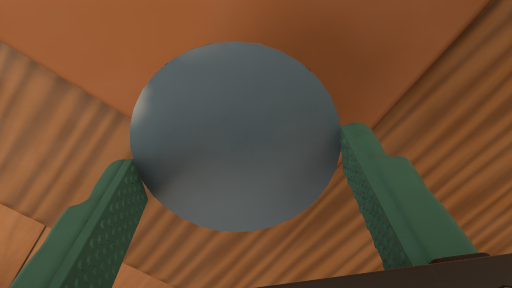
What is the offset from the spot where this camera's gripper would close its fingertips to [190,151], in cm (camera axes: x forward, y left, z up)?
(-0.5, 1.9, 0.5)

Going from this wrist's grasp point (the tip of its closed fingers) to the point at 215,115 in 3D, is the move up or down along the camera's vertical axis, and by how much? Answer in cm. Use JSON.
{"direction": "up", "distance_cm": 1.8}

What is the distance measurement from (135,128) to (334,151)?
75 millimetres

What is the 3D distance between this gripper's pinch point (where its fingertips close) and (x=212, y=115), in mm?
23

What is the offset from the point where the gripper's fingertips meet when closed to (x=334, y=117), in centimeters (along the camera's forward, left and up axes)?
(-1.0, -3.5, 1.7)

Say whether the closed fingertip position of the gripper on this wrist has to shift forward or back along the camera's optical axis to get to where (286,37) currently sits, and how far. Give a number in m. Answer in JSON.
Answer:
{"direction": "forward", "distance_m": 0.034}

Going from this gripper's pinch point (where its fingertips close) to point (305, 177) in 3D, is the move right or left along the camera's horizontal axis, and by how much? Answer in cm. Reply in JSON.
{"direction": "right", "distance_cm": 2.6}

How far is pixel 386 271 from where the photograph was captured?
0.063m

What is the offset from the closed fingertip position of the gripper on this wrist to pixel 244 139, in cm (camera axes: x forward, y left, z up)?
(-0.7, -0.2, 0.9)

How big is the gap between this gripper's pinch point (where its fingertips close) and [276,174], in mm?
15

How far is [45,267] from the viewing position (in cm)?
9.8

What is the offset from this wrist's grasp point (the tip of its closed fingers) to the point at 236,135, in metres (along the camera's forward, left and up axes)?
(-0.007, 0.001, 0.011)

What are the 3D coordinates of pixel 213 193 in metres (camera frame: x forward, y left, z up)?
(0.156, 0.017, -0.020)

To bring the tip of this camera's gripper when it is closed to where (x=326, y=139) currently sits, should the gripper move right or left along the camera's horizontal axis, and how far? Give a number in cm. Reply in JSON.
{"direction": "right", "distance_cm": 3.3}

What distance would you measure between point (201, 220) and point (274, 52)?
76mm

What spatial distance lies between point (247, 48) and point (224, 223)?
0.074 meters

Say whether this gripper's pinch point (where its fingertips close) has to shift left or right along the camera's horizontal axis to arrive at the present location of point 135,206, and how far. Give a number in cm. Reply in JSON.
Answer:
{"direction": "left", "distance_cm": 3.8}

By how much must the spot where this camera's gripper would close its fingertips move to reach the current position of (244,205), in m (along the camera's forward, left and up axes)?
(0.007, -0.002, -0.017)

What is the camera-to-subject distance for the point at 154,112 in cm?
14.0

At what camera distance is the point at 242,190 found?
0.156 metres
